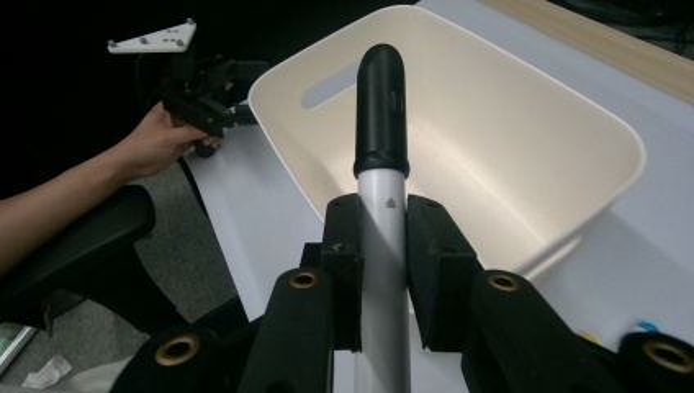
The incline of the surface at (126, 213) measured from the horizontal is 9°.
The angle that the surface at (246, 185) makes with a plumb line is 90°.
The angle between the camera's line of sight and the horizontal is 55°.
